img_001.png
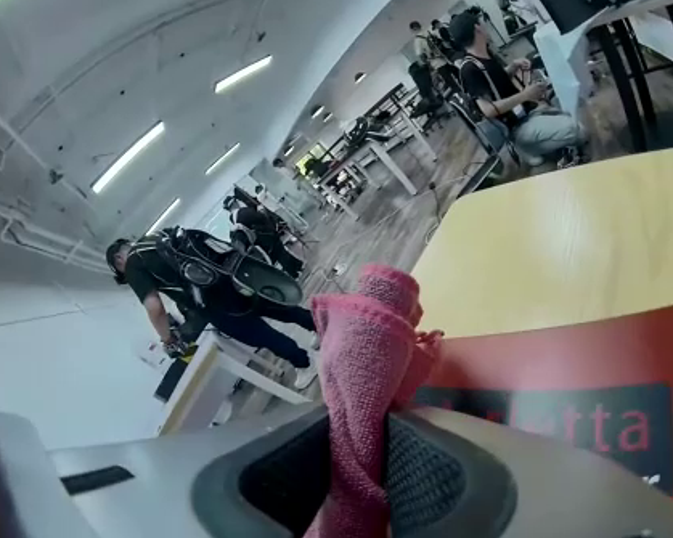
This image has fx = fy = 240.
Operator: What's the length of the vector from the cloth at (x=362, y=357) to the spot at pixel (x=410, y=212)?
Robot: about 2247 mm
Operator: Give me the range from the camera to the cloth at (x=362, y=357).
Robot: about 75 mm
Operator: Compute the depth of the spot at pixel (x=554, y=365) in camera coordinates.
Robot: about 82 mm
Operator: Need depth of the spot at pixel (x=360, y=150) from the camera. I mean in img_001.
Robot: about 2252 mm
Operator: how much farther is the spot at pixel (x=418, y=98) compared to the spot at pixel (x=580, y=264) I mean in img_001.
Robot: about 3106 mm
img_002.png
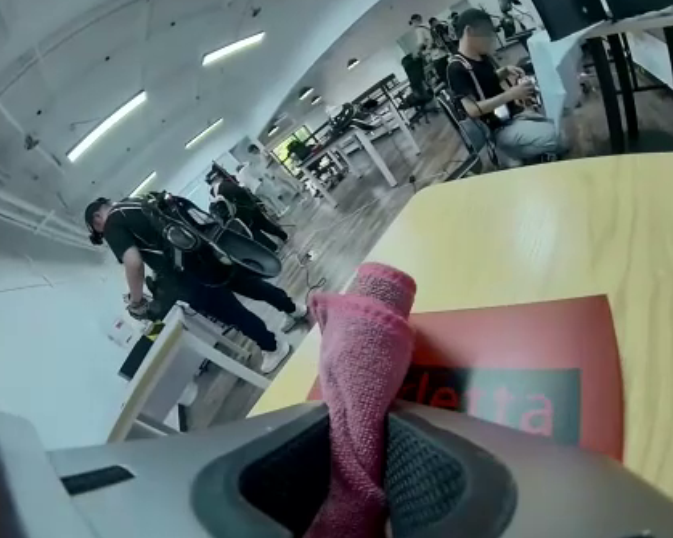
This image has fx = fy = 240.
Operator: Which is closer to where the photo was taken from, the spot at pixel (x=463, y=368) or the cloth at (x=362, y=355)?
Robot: the cloth at (x=362, y=355)
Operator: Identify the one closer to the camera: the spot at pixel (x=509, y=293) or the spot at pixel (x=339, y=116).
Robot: the spot at pixel (x=509, y=293)
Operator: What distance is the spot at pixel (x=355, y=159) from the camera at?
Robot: about 4573 mm
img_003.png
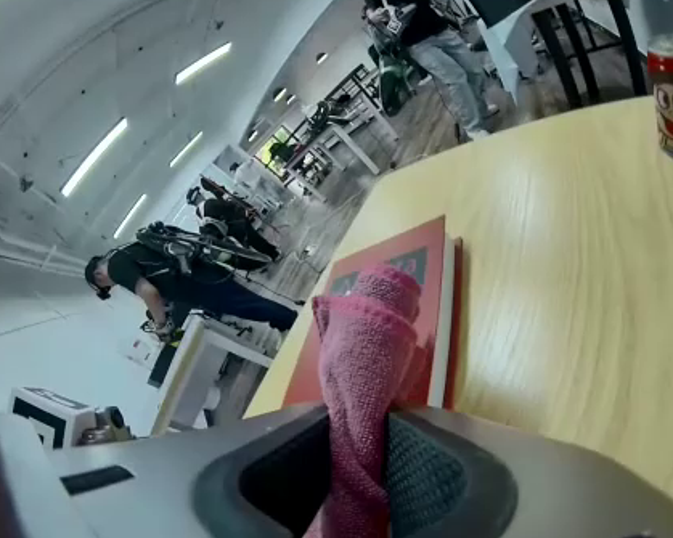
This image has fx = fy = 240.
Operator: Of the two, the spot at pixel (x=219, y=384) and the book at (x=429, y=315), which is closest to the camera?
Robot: the book at (x=429, y=315)
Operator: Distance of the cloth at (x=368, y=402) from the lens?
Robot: about 70 mm
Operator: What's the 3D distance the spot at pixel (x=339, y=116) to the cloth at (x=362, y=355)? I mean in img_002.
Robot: about 2532 mm
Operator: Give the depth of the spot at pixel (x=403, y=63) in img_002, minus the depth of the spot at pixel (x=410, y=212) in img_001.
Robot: 666 mm
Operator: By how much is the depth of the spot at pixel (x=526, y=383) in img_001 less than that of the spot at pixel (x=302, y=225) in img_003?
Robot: 3358 mm
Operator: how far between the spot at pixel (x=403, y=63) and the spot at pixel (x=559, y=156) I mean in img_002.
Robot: about 2979 mm
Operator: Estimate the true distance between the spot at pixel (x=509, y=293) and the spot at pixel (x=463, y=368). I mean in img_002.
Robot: about 83 mm
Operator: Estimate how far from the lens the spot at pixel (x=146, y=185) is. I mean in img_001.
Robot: about 4398 mm
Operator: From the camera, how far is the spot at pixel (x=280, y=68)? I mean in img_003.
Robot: about 4042 mm
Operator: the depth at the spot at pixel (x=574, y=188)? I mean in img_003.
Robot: about 148 mm
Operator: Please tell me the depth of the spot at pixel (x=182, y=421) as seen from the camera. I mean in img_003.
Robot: about 1619 mm
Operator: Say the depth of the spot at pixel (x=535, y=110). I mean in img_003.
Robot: about 1172 mm
